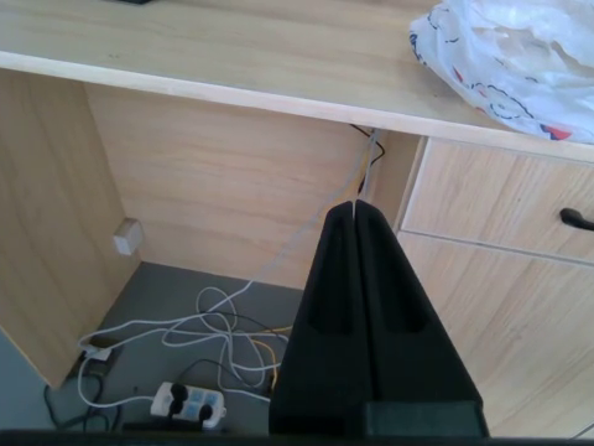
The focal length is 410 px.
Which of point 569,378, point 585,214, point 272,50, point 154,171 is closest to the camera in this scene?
point 585,214

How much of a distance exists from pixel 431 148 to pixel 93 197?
96.5 centimetres

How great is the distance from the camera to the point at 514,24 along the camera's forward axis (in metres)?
0.516

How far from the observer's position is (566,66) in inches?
18.75

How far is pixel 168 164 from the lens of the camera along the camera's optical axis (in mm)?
1101

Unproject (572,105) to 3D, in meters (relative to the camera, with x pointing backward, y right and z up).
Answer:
(-0.314, 0.218, 0.093)

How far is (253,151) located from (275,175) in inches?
3.23

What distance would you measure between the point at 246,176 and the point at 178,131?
19.5 cm

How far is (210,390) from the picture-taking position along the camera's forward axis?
109.7cm

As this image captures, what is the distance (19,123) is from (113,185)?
0.348 metres

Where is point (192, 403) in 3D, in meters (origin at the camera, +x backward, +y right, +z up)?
(-1.063, -0.267, -0.462)

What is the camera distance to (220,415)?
105.8 centimetres

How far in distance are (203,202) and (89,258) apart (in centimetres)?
33.3

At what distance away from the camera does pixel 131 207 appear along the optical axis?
4.066ft

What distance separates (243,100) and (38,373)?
99.1cm

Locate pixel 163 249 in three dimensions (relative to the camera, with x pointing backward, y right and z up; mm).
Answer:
(-1346, -425, -87)

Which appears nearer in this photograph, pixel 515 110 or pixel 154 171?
pixel 515 110

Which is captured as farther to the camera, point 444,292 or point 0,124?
point 0,124

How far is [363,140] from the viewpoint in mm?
933

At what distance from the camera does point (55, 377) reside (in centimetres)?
109.6

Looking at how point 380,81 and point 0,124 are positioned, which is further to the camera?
point 0,124

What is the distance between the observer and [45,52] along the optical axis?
0.427m

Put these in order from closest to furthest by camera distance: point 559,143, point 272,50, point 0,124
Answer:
point 559,143, point 272,50, point 0,124
